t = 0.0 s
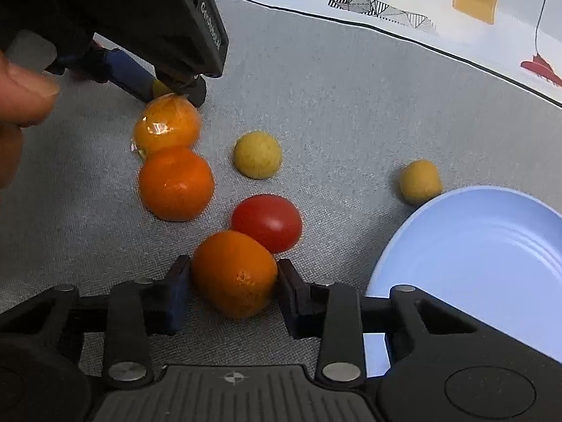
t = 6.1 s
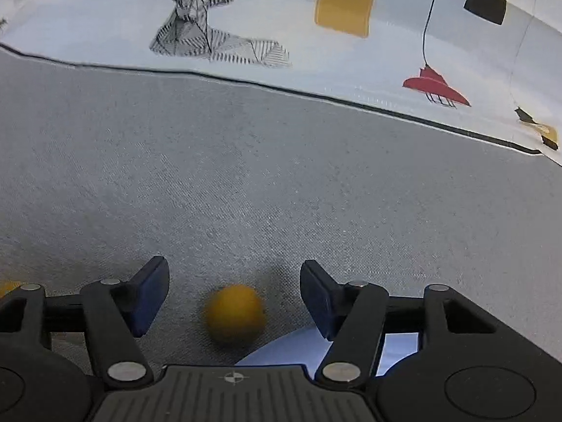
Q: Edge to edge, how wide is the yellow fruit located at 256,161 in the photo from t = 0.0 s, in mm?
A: ~27mm
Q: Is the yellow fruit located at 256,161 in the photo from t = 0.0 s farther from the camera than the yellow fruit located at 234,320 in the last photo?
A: yes
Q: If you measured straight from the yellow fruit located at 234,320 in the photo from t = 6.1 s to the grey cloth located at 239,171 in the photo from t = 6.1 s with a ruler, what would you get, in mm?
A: ~95mm
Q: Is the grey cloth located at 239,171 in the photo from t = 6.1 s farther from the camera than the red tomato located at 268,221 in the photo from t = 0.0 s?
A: yes
